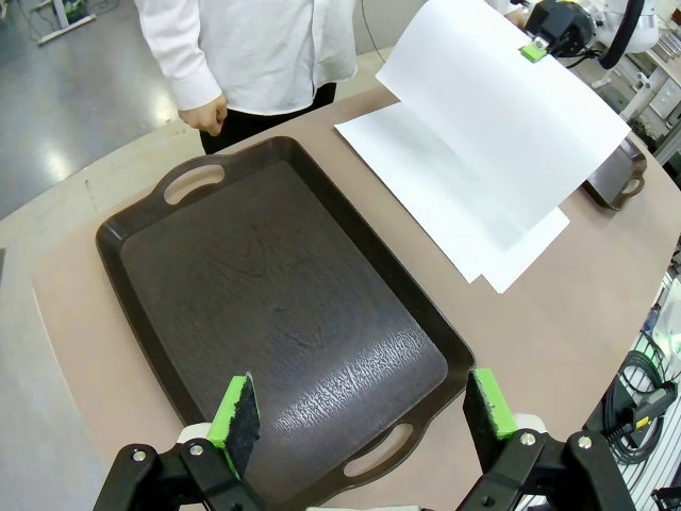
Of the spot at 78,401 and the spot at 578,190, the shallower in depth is the spot at 78,401.
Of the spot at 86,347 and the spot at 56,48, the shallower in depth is the spot at 86,347.
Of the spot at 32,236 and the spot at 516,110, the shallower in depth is the spot at 516,110.
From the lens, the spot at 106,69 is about 69.8 in away.
